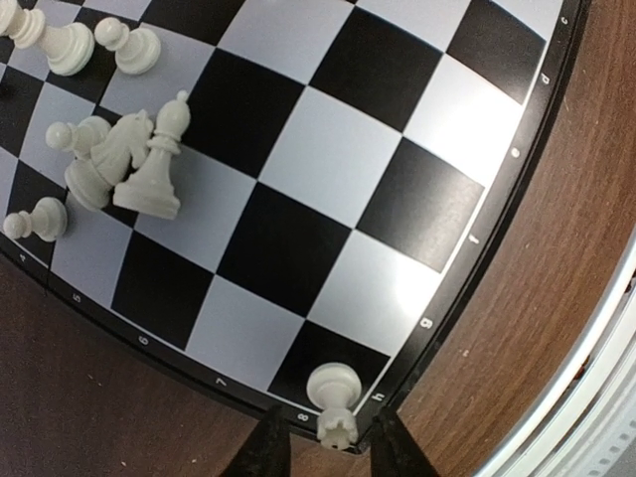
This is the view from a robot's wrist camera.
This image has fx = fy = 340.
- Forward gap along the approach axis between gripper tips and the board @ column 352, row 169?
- 0.032 m ahead.
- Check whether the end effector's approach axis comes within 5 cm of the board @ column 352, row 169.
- no
